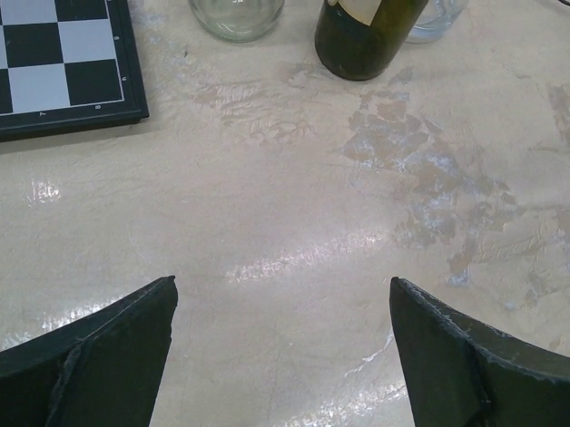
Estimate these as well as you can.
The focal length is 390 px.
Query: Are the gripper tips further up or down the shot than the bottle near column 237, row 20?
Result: down
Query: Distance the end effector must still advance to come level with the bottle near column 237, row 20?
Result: around 10.2 in
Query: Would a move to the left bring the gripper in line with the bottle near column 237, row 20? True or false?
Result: true
